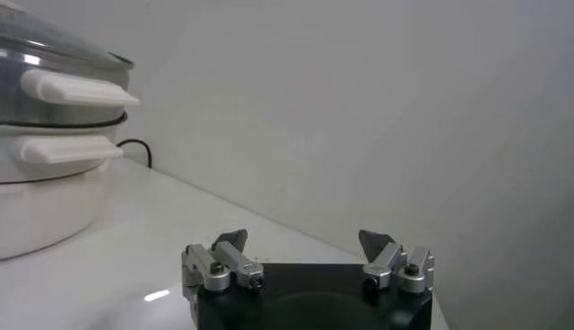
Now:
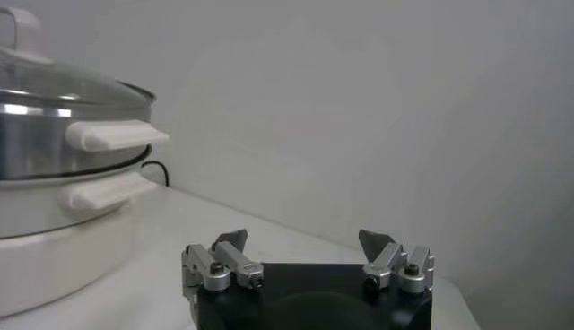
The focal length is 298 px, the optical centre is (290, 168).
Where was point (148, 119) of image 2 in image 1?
[124, 86]
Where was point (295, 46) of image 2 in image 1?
[289, 33]
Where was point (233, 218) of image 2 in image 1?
[212, 203]
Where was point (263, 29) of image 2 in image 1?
[258, 14]
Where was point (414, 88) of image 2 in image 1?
[405, 84]
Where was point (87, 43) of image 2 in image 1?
[82, 16]
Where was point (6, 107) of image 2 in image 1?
out of view
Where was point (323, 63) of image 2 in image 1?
[315, 52]
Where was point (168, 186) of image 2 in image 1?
[150, 167]
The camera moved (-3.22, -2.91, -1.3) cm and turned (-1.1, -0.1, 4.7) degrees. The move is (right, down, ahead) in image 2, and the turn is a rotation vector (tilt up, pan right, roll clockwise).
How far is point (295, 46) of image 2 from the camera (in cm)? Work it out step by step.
Same point in image 1: (289, 33)
Lens distortion: small
Corrected for the turn = (289, 33) rotated by (1.1, 0.1, -4.7) degrees = (278, 27)
Shift in y = 27 − 46 = -19 px
Pixels from centre = 27 − 168 = -141 px
Depth = (focal length × move down − pixels from centre × move ahead) / shift = (298 × (-2.91) − (-141) × (-1.3)) / (-19) = (-867.18 − 183.3) / (-19) = -1050.48 / (-19) = 55.3 cm
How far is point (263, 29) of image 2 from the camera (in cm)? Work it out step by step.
Same point in image 1: (258, 14)
Lens distortion: small
Corrected for the turn = (258, 14) rotated by (1.1, 0.1, -4.7) degrees = (245, 10)
Shift in y = 10 − 29 = -19 px
Pixels from centre = 10 − 168 = -158 px
Depth = (focal length × move down − pixels from centre × move ahead) / shift = (298 × (-2.91) − (-158) × (-1.3)) / (-19) = (-867.18 − 205.4) / (-19) = -1072.58 / (-19) = 56.5 cm
